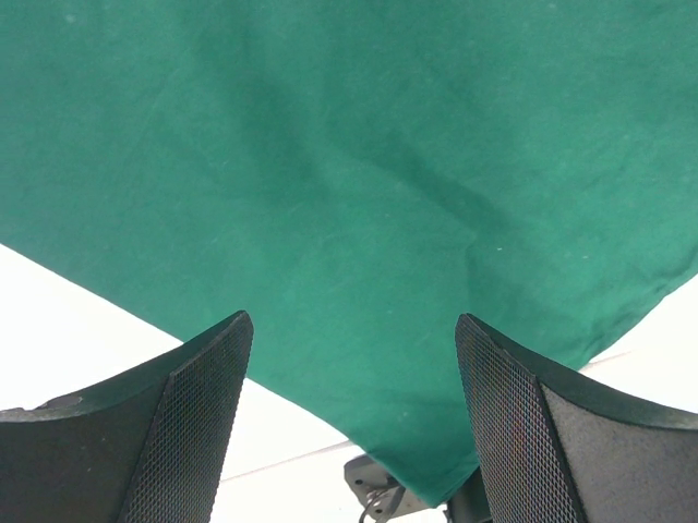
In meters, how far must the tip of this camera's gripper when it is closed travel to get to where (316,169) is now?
0.100

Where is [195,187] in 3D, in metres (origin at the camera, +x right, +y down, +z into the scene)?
(-0.084, -0.040, 0.221)

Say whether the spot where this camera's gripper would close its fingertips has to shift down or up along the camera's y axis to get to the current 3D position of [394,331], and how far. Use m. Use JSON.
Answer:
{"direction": "down", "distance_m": 0.022}

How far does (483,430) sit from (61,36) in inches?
9.12

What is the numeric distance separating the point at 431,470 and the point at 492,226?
20.2cm

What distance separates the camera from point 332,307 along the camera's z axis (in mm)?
259

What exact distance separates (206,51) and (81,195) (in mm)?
102

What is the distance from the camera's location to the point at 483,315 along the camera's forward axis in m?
0.264

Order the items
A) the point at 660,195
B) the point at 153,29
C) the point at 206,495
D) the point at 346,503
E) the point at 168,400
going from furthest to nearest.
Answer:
the point at 346,503, the point at 660,195, the point at 153,29, the point at 206,495, the point at 168,400

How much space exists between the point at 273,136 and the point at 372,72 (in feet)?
0.186

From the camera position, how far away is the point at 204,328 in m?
0.264

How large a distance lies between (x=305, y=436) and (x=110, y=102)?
247mm

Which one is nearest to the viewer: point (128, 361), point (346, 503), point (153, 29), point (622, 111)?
point (153, 29)

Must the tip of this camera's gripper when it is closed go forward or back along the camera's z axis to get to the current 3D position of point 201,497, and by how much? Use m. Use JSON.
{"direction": "back", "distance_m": 0.048}

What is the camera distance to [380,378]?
286 millimetres

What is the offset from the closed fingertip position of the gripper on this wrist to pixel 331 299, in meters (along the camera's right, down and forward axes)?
(-0.014, 0.000, 0.107)

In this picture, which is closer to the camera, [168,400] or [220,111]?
[168,400]

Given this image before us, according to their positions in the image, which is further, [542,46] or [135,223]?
[135,223]

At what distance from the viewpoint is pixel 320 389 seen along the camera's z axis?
29.0cm

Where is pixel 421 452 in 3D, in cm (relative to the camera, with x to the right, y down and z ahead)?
(4.9, 14.2, 31.8)

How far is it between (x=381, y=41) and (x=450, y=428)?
25.7 cm

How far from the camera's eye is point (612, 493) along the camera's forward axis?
0.199 ft

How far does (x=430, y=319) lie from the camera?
0.868 ft

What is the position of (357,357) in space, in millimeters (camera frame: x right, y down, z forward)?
(0, 61, 277)

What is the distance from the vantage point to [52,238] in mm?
232

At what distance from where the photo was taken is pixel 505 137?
21.2 centimetres

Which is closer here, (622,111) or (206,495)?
(206,495)
